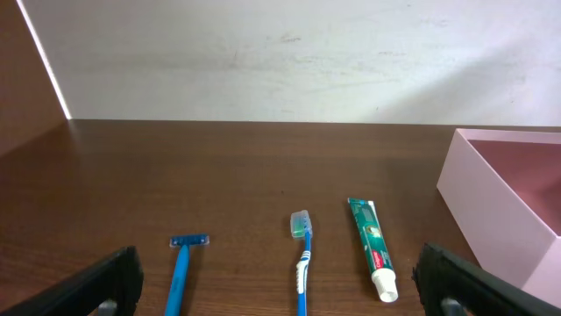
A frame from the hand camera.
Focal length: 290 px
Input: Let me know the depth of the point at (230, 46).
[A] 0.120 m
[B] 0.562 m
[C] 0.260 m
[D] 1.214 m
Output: B
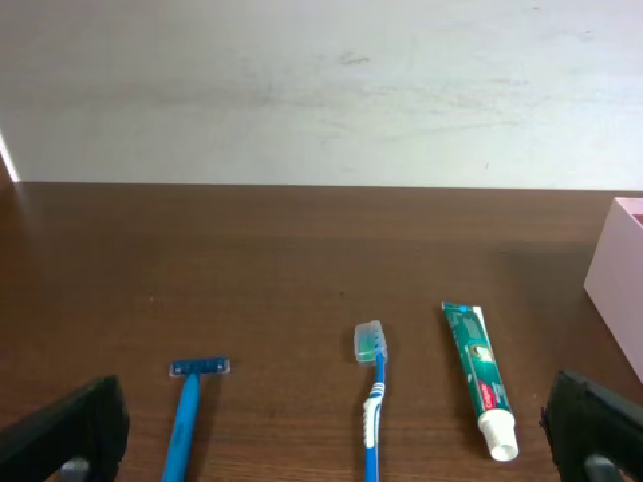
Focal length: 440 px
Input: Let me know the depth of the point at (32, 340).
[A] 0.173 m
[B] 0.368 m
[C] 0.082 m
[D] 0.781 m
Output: B
